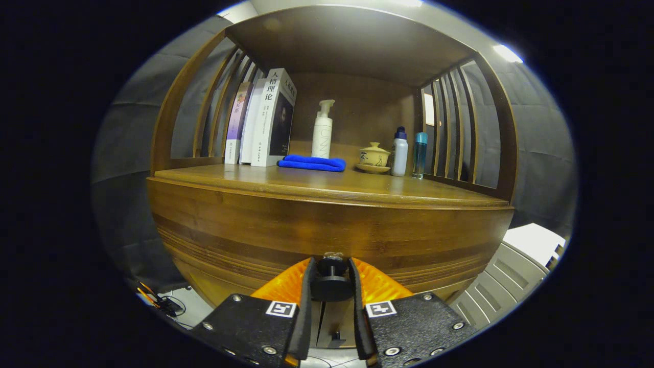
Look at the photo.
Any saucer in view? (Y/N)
Y

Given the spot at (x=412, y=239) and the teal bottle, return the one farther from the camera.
teal bottle

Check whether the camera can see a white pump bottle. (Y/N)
Y

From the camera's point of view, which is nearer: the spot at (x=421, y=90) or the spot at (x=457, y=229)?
spot at (x=457, y=229)

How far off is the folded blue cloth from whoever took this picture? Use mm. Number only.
340

